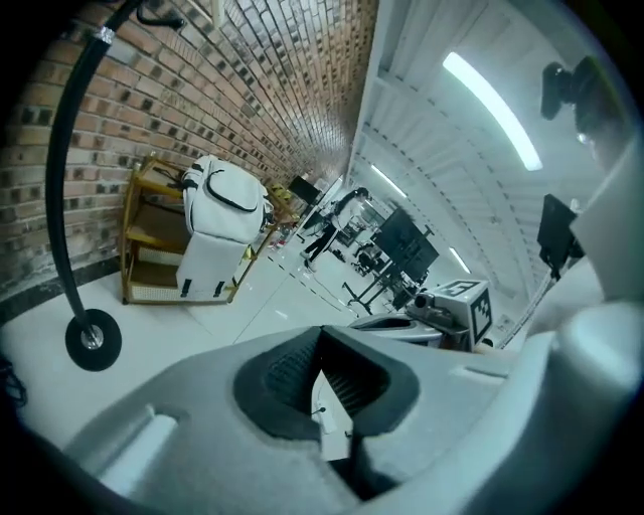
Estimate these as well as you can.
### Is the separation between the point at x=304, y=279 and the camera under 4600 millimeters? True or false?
true

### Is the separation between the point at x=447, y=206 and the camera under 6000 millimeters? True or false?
true

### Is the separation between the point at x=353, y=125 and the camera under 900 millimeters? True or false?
false

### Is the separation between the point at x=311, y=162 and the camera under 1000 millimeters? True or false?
false

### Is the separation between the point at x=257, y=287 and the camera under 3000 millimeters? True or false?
true

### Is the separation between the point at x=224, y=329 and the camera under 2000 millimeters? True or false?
true

